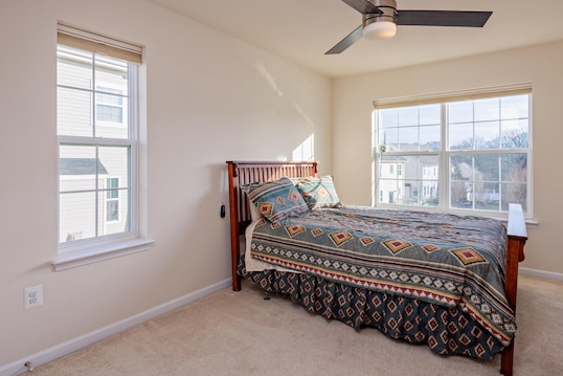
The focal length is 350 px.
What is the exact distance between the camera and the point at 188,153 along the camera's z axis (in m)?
2.94

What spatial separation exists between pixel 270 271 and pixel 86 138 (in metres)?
1.67

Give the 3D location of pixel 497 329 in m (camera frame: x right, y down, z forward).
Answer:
(1.15, 0.75, 1.76)

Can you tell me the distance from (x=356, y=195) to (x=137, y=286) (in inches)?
120

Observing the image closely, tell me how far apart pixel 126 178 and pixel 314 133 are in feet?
8.34

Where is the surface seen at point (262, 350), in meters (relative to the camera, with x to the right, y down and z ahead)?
(-0.12, 1.02, 2.15)

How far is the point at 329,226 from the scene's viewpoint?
2669 millimetres

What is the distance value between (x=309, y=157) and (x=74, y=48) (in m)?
2.76

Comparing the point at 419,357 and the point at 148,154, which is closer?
the point at 419,357

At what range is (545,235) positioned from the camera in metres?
3.38

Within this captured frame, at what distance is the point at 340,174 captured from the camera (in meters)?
4.84

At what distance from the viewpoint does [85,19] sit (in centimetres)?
230

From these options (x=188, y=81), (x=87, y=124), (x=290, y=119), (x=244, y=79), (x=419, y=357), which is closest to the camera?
(x=419, y=357)

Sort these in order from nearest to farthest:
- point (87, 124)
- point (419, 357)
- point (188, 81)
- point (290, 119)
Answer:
point (419, 357) < point (87, 124) < point (188, 81) < point (290, 119)

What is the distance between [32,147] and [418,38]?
3.18 m

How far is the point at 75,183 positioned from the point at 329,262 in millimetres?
1796

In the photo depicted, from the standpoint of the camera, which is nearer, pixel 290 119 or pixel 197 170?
pixel 197 170

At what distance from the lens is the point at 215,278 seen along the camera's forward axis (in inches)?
125

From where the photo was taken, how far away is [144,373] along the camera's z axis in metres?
1.95

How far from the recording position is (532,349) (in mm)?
2061

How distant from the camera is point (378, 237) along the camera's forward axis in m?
2.36

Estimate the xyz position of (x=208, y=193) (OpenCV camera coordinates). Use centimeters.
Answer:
(-64, 5, 311)
